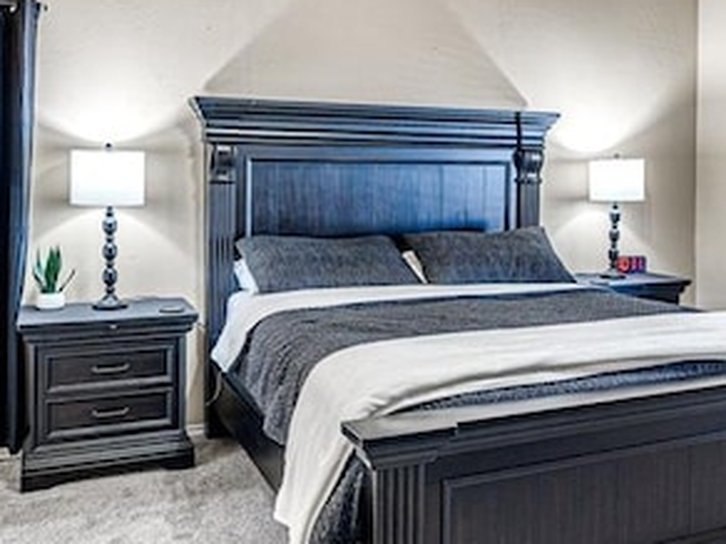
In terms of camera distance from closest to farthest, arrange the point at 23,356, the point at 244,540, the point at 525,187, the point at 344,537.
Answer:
the point at 344,537
the point at 244,540
the point at 23,356
the point at 525,187

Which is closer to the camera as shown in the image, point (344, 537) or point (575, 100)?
point (344, 537)

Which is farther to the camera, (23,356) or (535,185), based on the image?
(535,185)

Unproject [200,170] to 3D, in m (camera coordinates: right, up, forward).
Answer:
(-0.81, 0.52, 4.01)

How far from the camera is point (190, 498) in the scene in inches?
130

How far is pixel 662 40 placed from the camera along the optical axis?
5060 millimetres

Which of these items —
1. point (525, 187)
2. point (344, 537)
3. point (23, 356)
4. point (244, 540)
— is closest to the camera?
point (344, 537)

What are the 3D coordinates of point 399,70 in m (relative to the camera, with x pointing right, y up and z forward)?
(0.21, 1.14, 4.40)

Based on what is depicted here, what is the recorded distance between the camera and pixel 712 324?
9.12 feet

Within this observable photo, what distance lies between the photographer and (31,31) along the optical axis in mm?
3504

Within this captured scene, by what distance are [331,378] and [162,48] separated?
2.29m

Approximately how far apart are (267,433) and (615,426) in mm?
1216

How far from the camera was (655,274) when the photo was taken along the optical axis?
498 cm

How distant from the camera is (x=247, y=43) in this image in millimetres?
4060

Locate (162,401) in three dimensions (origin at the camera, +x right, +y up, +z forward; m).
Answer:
(-0.87, -0.55, 3.56)

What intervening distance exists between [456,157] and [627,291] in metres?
1.23

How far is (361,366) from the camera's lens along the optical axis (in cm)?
228

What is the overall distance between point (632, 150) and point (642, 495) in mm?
3262

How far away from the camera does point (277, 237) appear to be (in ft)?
13.2

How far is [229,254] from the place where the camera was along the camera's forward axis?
4.00m

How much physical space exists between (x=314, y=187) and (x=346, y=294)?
0.80 m

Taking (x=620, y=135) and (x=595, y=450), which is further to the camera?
(x=620, y=135)

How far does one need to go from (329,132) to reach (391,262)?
77 cm
